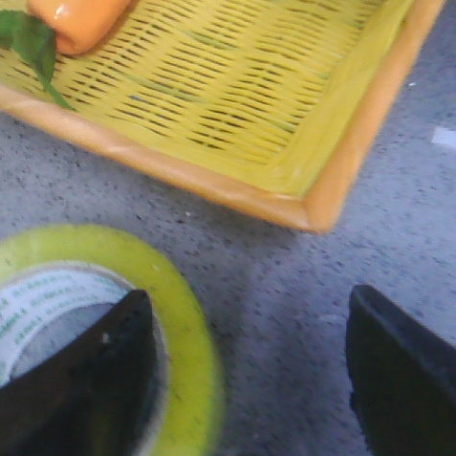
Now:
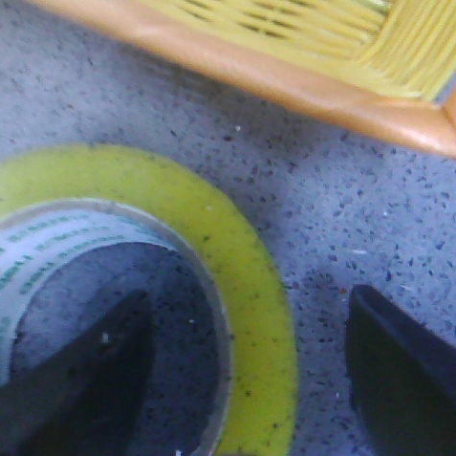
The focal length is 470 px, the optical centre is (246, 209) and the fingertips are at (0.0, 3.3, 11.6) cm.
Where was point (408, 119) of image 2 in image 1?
[281, 206]
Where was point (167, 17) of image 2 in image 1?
[131, 140]
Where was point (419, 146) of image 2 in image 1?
[288, 224]
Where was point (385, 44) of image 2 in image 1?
[287, 156]
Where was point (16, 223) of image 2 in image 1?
[19, 280]
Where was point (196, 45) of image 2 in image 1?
[148, 157]
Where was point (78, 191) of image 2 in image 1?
[65, 256]
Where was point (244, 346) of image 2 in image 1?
[179, 367]
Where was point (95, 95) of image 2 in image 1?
[80, 189]
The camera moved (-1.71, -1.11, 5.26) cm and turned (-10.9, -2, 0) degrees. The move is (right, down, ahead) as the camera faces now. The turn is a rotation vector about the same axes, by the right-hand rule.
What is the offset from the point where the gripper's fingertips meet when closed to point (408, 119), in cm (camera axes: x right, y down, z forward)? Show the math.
Match in image 1: (281, 206)
Lens distortion: small
With the camera's turn undone = (281, 206) rotated by (10.9, 2, 0) degrees = (298, 115)
Disparity in x = 298 − 408 = -110 px
Pixels from centre = 298 − 246 = 52 px
Depth = (focal length × move right − pixels from centre × move ahead) / disparity = (470 × (-1.71) − 52 × 5.26) / (-110) = (-803.7 − 273.52) / (-110) = -1077.22 / (-110) = 9.8 cm
Right of the camera = (x − centre x) × depth / focal length = (408 − 246) × 9.8 / 470 = 3.4 cm
Down from the camera = (y − centre y) × depth / focal length = (119 − 209) × 9.8 / 470 = -1.9 cm
From the fingertips = (right, down, depth) − fingertips = (3.4, -1.9, 9.8) − (0.0, 3.3, 11.6) = (3.4, -5.2, -1.8) cm
If I closed now, would that point be between the fingertips? no
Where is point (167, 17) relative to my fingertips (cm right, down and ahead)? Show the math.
Match in image 1: (131, 140)
Lens distortion: small
With the camera's turn undone = (131, 140) rotated by (10.9, 2, 0) degrees = (143, 46)
Disparity in y = 46 − 17 = 29 px
Pixels from centre = 46 − 209 = -163 px
Depth = (focal length × move down − pixels from centre × move ahead) / disparity = (470 × (-1.11) − (-163) × 5.26) / 29 = (-521.7 − (-857.38)) / 29 = 335.68 / 29 = 11.6 cm
Right of the camera = (x − centre x) × depth / focal length = (167 − 246) × 11.6 / 470 = -1.9 cm
Down from the camera = (y − centre y) × depth / focal length = (17 − 209) × 11.6 / 470 = -4.7 cm
From the fingertips = (right, down, depth) − fingertips = (-1.9, -4.7, 11.6) − (0.0, 3.3, 11.6) = (-1.9, -8.0, 0.0) cm
If I closed now, would that point be between the fingertips? no
